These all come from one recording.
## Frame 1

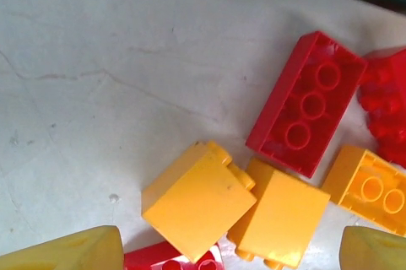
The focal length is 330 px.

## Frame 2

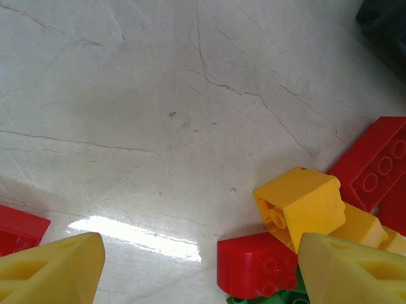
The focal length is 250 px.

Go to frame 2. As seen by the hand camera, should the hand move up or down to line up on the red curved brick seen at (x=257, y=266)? down
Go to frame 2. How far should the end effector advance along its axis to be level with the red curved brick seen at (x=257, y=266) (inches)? 1.4
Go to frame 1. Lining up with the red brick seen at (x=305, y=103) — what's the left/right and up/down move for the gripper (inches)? 1.4 to the right, 0.4 up
